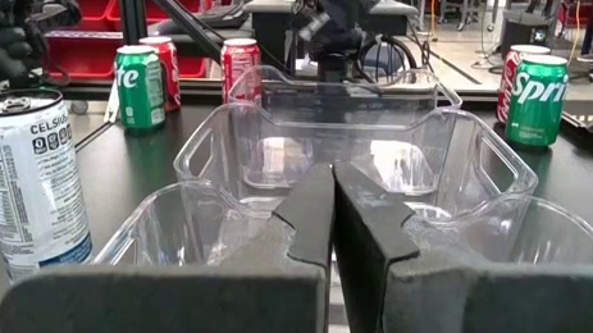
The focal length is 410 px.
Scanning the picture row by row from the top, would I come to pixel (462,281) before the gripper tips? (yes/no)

No

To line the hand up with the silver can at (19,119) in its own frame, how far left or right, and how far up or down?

Left 179 mm and down 40 mm

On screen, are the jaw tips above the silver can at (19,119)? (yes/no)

No

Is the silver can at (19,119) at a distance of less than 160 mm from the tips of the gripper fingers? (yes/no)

No

